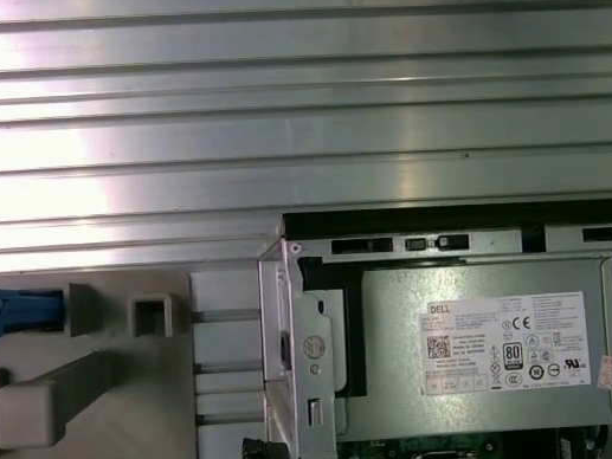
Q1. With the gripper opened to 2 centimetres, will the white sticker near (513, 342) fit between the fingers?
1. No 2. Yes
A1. 1

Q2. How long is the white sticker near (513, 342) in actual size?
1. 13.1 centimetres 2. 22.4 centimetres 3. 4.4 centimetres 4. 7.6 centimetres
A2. 4

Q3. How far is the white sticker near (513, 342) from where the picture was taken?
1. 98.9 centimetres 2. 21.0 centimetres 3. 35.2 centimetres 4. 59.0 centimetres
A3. 2

